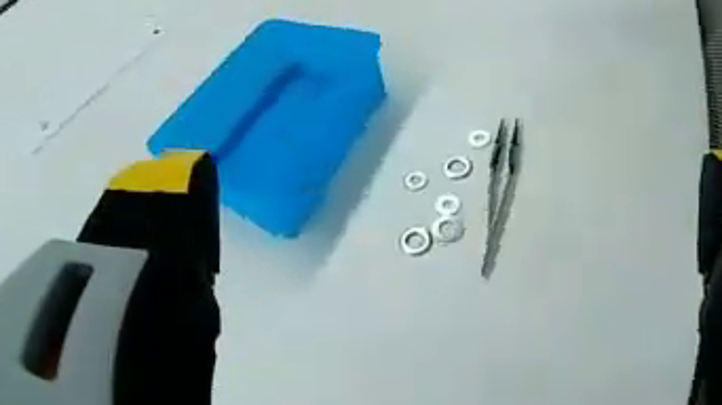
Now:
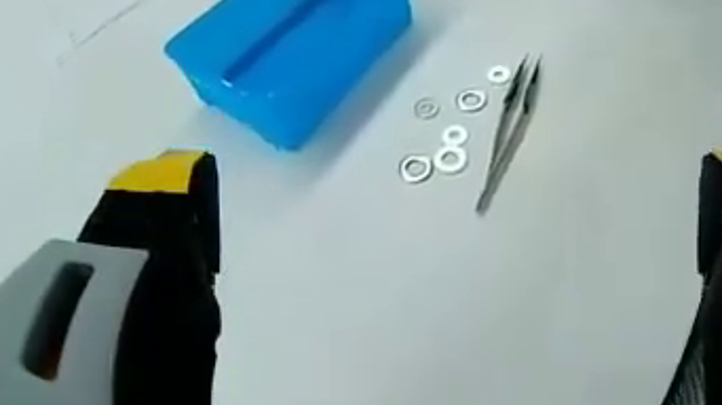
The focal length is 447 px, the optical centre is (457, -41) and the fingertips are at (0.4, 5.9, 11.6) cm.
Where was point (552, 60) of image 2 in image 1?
[528, 118]
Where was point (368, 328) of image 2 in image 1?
[389, 393]
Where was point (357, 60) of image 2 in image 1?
[339, 139]
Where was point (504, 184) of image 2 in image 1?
[502, 247]
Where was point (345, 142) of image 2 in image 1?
[340, 224]
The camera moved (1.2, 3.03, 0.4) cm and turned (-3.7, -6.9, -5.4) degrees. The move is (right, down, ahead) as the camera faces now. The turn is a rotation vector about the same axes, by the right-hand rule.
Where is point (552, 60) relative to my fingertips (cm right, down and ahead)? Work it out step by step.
In image 1: (528, 118)
Lens distortion: too large to triangulate
Estimated depth ≈ 30.3 cm
Right of the camera ≈ 6.7 cm
Down from the camera ≈ 7.0 cm
Offset = (right, down, depth) − fingertips = (6.7, 7.0, 30.3) − (0.4, 5.9, 11.6) = (6.3, 1.1, 18.7) cm
Between the fingers? no
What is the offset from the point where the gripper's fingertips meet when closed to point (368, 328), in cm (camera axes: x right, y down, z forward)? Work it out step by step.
In image 1: (389, 393)
Lens distortion: too large to triangulate
Estimated depth ≈ 15.0 cm
Right of the camera ≈ -4.1 cm
Down from the camera ≈ 16.9 cm
Offset = (right, down, depth) − fingertips = (-4.1, 16.9, 15.0) − (0.4, 5.9, 11.6) = (-4.5, 11.0, 3.4) cm
Between the fingers? no
